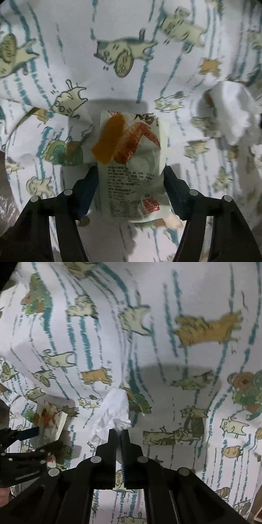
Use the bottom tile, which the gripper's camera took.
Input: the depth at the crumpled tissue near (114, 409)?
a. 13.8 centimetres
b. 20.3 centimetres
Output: a. 13.8 centimetres
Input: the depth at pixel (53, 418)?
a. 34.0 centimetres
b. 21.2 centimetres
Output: b. 21.2 centimetres
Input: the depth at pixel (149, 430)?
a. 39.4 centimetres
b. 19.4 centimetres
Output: b. 19.4 centimetres
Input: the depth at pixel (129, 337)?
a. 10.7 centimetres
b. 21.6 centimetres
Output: a. 10.7 centimetres
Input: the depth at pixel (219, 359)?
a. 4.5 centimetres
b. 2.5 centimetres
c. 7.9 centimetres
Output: c. 7.9 centimetres
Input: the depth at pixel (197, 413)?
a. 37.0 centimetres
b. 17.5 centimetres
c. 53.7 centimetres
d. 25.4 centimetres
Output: b. 17.5 centimetres
